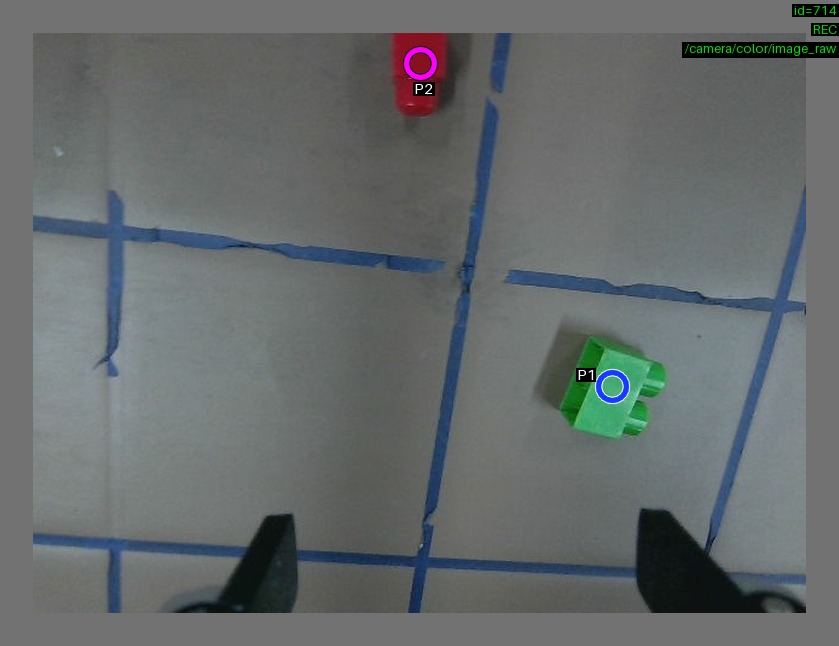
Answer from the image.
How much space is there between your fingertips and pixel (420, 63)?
10.7 in
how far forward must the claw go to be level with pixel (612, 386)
9.1 in
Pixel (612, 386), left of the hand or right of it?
right
